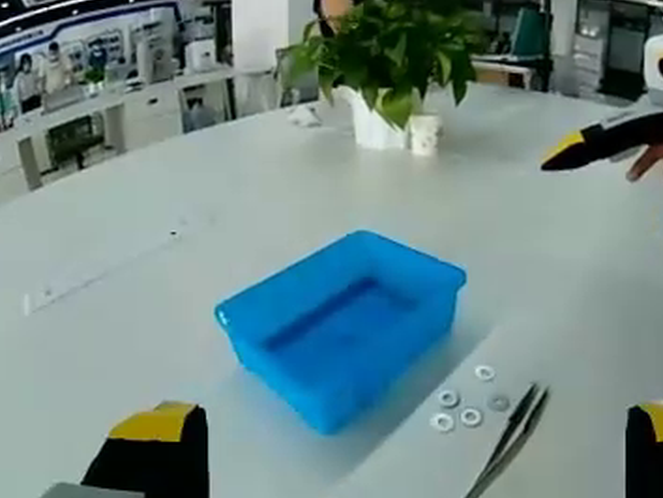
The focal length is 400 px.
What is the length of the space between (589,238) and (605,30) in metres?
5.845

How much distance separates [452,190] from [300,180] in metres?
0.247

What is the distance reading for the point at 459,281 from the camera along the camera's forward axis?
0.968 ft

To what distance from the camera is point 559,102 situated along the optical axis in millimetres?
1304

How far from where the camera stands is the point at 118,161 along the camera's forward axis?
34.93 inches

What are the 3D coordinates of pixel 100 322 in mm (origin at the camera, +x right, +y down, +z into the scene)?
(-249, 77, 363)

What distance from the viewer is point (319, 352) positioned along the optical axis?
1.019ft

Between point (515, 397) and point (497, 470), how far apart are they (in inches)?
2.51

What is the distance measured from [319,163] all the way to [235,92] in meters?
3.718

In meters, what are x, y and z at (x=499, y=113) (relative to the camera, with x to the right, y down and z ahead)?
(0.491, -0.413, 1.062)

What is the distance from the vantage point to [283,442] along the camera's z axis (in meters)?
0.243

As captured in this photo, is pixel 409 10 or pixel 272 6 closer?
pixel 409 10

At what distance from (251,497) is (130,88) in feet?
10.498

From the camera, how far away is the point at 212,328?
13.77 inches

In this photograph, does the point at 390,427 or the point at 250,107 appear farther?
the point at 250,107

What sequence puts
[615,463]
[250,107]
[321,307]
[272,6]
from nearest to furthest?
1. [615,463]
2. [321,307]
3. [272,6]
4. [250,107]

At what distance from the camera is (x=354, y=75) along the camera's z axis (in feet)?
2.057

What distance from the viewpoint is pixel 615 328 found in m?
0.285

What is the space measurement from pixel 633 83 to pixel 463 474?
609.1 centimetres

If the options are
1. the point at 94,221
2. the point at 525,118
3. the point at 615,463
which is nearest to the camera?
the point at 615,463

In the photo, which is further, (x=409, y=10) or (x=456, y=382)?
(x=409, y=10)

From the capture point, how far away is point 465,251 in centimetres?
42.2

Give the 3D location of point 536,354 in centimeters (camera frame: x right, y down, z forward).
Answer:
(16.1, 8.8, 28.0)
